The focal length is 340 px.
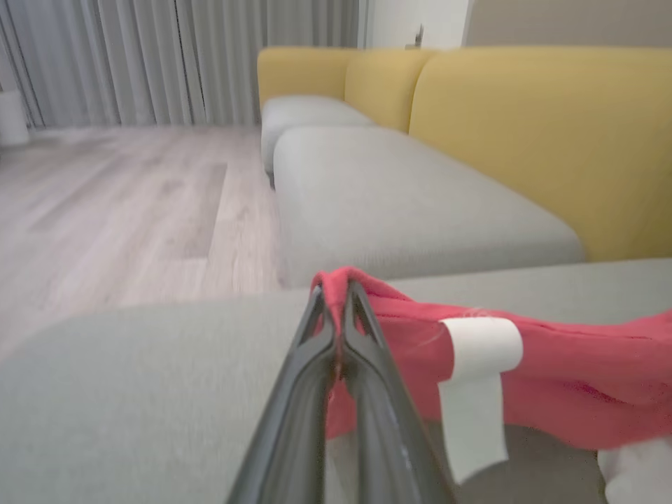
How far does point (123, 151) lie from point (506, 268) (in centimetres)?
261.7

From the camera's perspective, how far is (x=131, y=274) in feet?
3.558

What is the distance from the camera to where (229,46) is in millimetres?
3093

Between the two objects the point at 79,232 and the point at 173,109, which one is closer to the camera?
the point at 79,232

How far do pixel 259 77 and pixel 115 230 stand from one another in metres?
1.908

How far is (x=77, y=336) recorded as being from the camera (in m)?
0.351

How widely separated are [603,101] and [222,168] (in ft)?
6.196

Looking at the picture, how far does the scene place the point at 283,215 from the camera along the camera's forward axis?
99.8 centimetres

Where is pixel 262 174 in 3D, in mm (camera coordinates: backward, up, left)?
(-2035, 455, 431)

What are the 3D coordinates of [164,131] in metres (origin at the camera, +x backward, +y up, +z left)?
(-2.964, 1.033, 1.479)

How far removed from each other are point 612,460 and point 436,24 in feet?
7.192

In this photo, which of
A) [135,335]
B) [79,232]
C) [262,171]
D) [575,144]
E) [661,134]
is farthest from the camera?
[262,171]

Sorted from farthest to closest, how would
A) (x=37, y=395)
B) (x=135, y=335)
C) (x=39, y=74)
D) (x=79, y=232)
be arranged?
(x=39, y=74)
(x=79, y=232)
(x=135, y=335)
(x=37, y=395)

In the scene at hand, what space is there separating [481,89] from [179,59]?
2.951 meters

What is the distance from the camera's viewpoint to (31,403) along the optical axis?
0.273 meters

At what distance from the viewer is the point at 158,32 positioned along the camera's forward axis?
2914 millimetres

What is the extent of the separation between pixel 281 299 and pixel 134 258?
987mm

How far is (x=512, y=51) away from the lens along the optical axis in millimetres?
997

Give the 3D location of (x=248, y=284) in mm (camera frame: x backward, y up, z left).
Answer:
(-1055, -101, 270)

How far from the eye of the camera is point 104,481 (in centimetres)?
21.6

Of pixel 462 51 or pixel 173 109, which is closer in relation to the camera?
pixel 462 51

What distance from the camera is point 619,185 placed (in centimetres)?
64.6

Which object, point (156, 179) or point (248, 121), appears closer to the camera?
point (156, 179)
